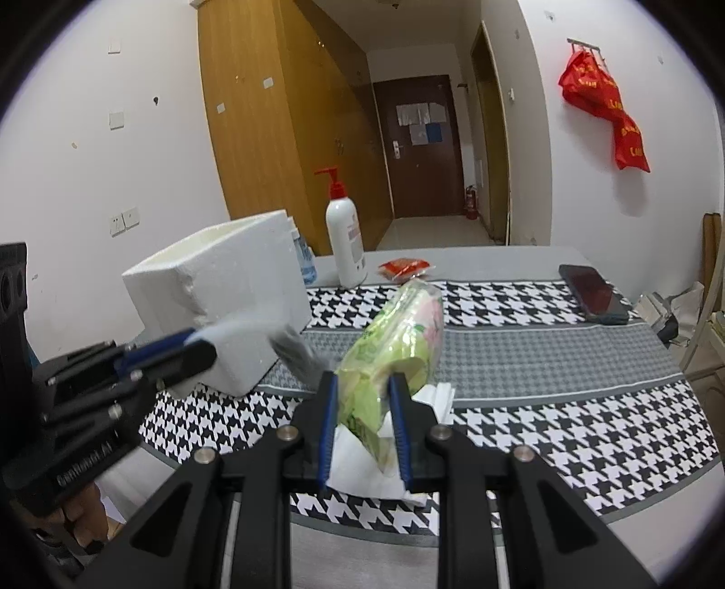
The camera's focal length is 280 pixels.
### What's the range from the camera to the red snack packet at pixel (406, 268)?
It's 17.2 inches away.

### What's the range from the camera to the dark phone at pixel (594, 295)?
It's 11.7 inches away.

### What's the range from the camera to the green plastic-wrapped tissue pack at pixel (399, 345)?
It's 4.8 inches away.

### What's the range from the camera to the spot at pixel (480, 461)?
It's 2.5 inches away.

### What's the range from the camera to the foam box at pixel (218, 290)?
It's 9.3 inches away.

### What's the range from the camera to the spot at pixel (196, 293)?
It's 8.4 inches away.

